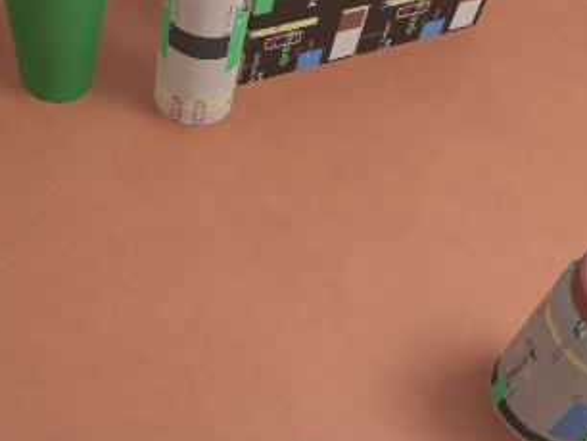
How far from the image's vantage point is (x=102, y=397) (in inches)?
19.04

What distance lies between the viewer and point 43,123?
600mm

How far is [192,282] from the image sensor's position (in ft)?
1.783

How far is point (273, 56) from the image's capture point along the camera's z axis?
653mm

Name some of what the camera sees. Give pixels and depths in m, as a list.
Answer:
- cup (54, 20): 0.551 m
- can (206, 12): 0.548 m
